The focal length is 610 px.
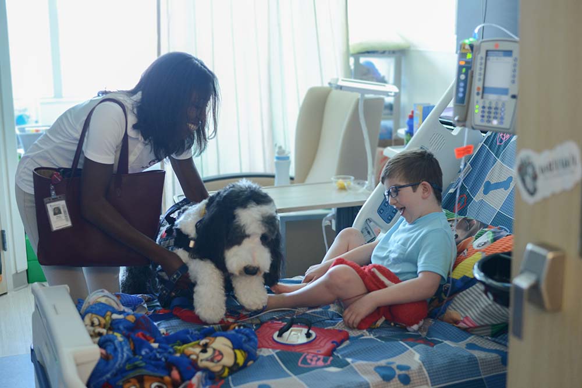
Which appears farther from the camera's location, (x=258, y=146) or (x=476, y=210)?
(x=258, y=146)

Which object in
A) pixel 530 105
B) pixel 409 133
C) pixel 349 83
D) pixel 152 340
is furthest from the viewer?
pixel 409 133

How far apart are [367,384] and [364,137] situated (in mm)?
1772

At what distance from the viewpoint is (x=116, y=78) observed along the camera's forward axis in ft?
13.2

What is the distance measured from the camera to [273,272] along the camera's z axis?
1.73 m

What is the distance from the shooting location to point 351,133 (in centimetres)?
322

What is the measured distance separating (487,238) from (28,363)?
190 cm

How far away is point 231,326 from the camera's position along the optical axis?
1702 mm

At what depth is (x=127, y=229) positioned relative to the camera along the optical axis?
1746 mm

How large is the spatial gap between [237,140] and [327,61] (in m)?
0.83

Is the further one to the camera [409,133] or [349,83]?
[409,133]

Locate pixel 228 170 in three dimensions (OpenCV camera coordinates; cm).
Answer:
(-41, -15, 400)

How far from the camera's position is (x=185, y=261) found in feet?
5.72

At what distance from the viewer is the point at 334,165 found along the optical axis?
3297 millimetres

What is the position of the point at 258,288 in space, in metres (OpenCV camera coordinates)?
(-0.09, 0.27, 1.70)

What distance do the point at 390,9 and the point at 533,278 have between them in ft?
12.7

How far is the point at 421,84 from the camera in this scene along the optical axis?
14.1 feet

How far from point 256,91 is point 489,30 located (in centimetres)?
168

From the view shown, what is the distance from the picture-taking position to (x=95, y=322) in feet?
5.01

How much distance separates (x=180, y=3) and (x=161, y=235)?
222cm

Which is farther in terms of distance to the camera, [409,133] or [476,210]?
[409,133]

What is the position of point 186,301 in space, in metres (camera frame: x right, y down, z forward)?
(-0.31, 0.32, 1.82)

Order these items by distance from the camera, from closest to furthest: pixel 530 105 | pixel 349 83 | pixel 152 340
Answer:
pixel 530 105, pixel 152 340, pixel 349 83
